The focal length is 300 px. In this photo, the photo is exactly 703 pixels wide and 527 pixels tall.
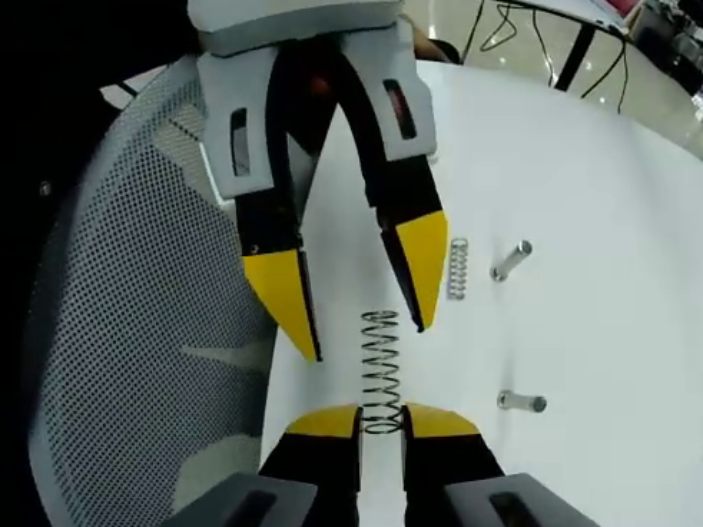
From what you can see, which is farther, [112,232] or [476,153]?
[476,153]

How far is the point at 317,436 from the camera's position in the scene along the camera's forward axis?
82 millimetres

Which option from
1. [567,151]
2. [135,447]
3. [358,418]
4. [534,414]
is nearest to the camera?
[358,418]

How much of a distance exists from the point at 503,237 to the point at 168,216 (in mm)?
285

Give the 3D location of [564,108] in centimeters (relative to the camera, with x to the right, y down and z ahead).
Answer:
(31.2, -23.9, 32.6)

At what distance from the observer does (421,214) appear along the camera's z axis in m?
0.11

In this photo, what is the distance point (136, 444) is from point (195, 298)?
0.13 meters

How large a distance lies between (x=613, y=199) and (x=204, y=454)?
1.690ft

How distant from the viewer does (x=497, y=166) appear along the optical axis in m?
0.29

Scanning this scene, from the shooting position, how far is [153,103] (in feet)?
0.52

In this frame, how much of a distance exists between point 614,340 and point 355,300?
0.26 metres

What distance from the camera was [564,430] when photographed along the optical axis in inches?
7.33

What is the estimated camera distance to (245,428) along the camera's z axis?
0.24m

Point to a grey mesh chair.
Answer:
[115, 295]

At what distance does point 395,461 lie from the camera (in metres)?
0.20

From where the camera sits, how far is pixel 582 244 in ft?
0.82

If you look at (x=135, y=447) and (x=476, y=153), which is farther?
(x=476, y=153)

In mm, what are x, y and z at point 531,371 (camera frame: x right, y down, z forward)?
(151, 90, 212)
